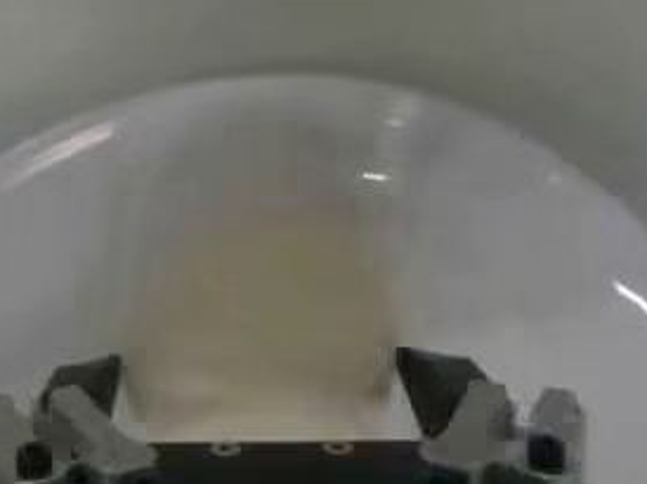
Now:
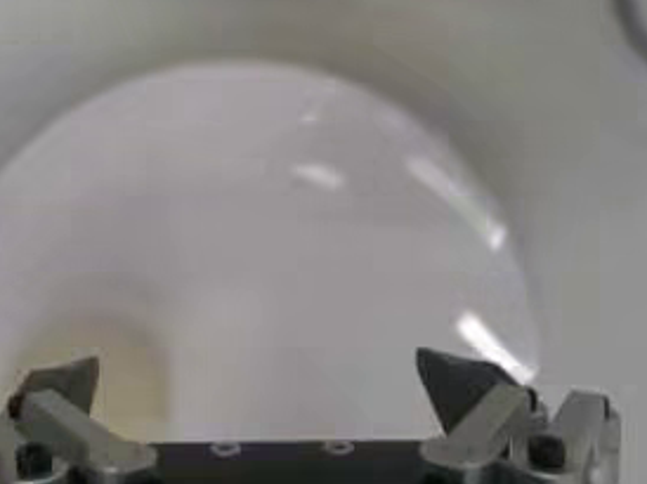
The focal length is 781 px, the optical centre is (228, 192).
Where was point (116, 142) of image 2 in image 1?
[18, 250]
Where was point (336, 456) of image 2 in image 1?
on the gripper
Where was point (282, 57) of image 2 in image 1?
[284, 63]
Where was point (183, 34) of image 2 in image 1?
[115, 48]
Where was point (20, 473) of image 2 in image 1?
on the gripper
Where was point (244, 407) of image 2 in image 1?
out of view
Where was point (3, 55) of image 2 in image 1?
out of view
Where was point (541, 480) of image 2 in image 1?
on the gripper
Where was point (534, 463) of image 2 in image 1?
on the gripper
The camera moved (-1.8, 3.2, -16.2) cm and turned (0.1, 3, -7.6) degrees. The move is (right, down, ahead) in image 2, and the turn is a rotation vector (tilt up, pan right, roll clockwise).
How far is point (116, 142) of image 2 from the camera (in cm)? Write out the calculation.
In image 1: (18, 250)
Lens distortion: small
Corrected for the turn = (18, 250) rotated by (-0.1, -3, 7.6) degrees = (-32, 221)
Shift in x = -32 - 116 = -148 px
Pixels from centre = -32 - 228 = -260 px
Depth = (focal length × move right - pixels from centre × move ahead) / shift = (781 × (-1.8) - (-260) × (-16.2)) / (-148) = (-1405.8 - 4212) / (-148) = -5617.8 / (-148) = 38.0 cm
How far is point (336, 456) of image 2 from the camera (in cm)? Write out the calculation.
In image 1: it moves with the camera, so can't triangulate
Depth by eye ≈ 16.1 cm
